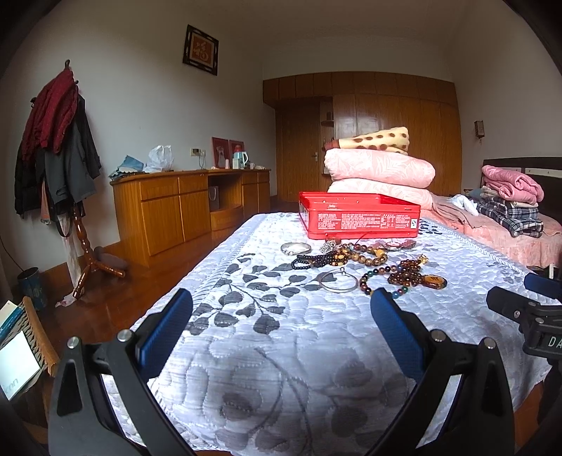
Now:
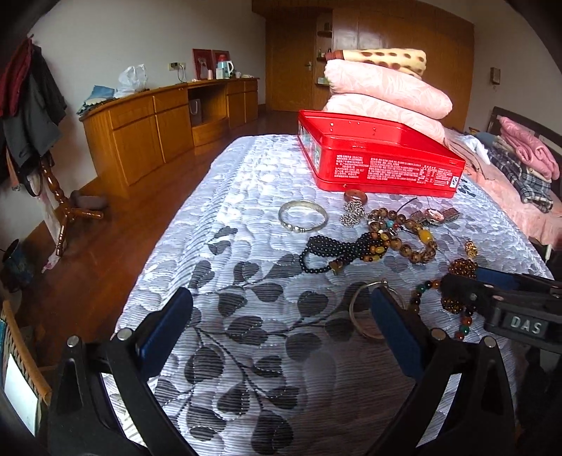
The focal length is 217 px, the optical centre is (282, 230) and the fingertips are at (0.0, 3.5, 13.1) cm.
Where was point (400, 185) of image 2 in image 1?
[368, 231]
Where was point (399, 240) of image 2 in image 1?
[357, 254]
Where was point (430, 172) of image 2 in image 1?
[390, 219]
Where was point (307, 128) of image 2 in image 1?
[302, 203]
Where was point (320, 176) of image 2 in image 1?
[309, 230]
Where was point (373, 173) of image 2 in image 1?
[345, 224]
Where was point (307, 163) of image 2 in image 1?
[303, 227]
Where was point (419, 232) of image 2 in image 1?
[375, 252]
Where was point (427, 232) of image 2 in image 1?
[382, 251]
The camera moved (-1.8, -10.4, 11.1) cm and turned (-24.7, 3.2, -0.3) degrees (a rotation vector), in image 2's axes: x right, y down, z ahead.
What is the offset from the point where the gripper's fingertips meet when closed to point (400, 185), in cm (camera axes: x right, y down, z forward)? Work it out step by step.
Same point in image 1: (368, 231)
Lens distortion: too large to triangulate
Depth ≈ 26.0 cm
Right of the camera ≈ 16.2 cm
Down from the camera ≈ -6.2 cm
Offset = (right, down, depth) - fingertips = (16.2, -6.2, 26.0) - (0.0, 3.5, 13.1) = (16.2, -9.7, 12.9) cm
Between the fingers? no
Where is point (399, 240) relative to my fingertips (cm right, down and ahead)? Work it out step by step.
Same point in image 1: (357, 254)
Lens distortion: significant, but it mostly cancels in the depth
With the camera's turn undone = (357, 254) rotated by (24.7, -3.2, 0.3) degrees = (347, 159)
Disparity in y = 159 - 240 = -81 px
Pixels from centre = 159 - 230 = -71 px
Depth = (focal length * move down - pixels from centre * move ahead) / disparity = (217 * (-10.4) - (-71) * 11.1) / (-81) = (-2256.8 - (-788.1)) / (-81) = -1468.7 / (-81) = 18.1 cm
Right of the camera ≈ 10.9 cm
Down from the camera ≈ 0.9 cm
Offset = (right, down, depth) - fingertips = (10.9, 0.9, 18.1) - (0.0, 3.5, 13.1) = (10.9, -2.6, 5.0) cm
Between the fingers? no
